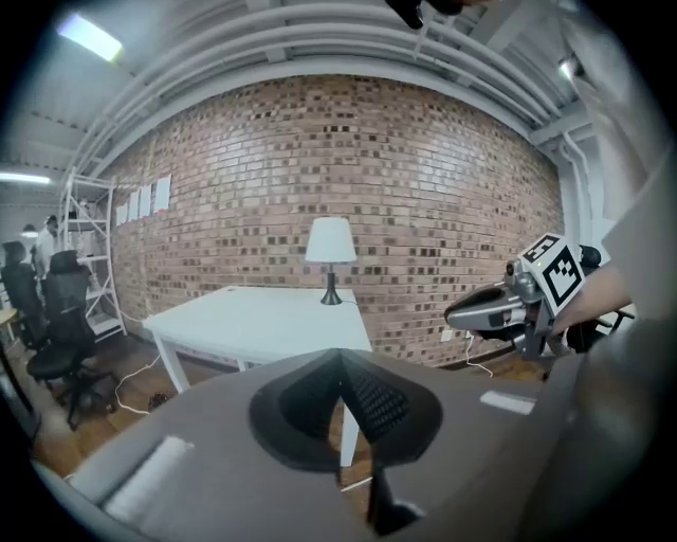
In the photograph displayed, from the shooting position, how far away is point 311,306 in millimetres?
662

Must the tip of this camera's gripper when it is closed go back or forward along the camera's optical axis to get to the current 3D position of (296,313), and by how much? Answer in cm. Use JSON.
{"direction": "forward", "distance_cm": 47.2}

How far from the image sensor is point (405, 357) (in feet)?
3.411

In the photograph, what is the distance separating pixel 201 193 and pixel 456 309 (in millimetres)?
1430

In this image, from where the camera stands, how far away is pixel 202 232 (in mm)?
890

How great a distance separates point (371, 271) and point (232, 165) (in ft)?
3.785

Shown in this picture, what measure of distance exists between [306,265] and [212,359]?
3.787 ft

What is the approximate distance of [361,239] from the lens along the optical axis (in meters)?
0.923

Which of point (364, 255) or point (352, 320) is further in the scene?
point (364, 255)

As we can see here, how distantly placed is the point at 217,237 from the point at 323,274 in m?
0.749

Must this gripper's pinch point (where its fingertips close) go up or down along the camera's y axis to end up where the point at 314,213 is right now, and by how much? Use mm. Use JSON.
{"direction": "up", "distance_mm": 387}

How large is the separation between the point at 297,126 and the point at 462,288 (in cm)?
159.0

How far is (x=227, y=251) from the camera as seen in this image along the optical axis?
91.4 centimetres

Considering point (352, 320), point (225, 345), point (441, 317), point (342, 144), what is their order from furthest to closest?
point (441, 317)
point (342, 144)
point (352, 320)
point (225, 345)

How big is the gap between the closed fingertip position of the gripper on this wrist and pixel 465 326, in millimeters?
176

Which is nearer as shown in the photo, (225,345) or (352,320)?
(225,345)

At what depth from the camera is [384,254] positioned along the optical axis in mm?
939

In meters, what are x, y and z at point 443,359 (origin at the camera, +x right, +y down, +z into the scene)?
(0.857, 0.722, 1.058)

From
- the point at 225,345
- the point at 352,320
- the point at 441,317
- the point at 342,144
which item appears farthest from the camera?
the point at 441,317

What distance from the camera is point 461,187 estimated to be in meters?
0.889

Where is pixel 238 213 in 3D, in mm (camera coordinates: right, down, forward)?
(-627, -361, 883)

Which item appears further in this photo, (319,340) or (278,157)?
(278,157)

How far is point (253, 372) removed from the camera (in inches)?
2.70

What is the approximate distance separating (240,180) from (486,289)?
1.238m

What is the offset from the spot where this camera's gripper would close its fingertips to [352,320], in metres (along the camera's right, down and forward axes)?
(0.043, 0.119, 0.426)

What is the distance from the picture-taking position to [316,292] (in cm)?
86.2

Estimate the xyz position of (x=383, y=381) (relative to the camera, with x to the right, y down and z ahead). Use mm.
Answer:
(21, 52, 64)
